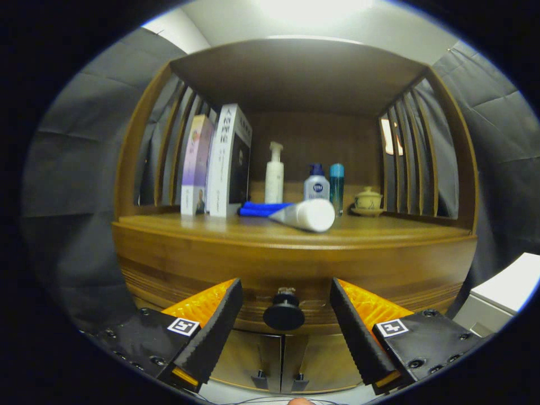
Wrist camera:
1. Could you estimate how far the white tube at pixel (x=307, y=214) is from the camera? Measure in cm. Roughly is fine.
19cm, roughly.
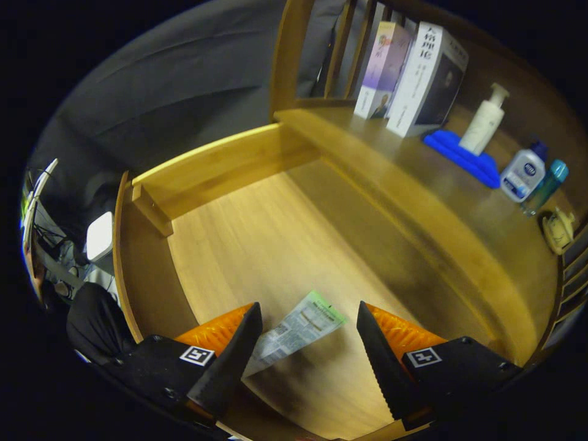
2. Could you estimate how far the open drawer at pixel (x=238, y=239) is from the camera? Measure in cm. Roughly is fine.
24cm, roughly.
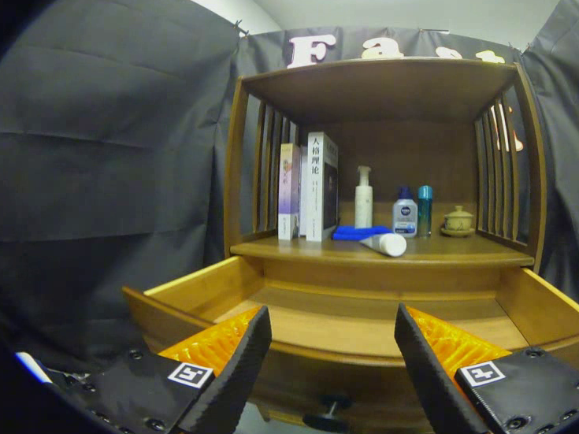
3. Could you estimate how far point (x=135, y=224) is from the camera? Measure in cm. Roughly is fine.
84cm, roughly.
